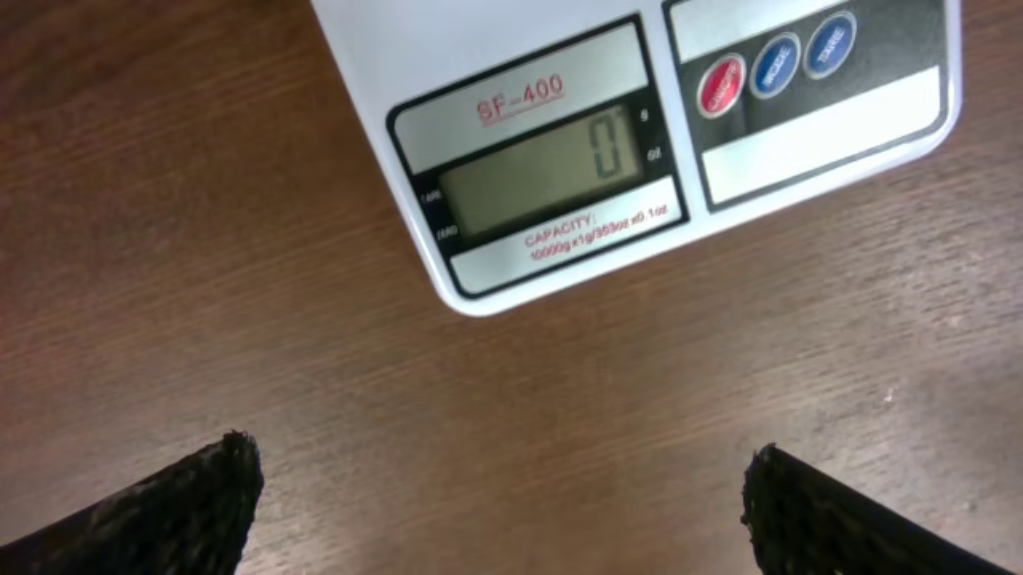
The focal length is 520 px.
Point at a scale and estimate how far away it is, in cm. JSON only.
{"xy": [598, 128], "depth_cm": 13.5}
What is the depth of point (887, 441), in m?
0.180
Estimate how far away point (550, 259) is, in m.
0.146
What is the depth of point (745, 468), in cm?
18.0
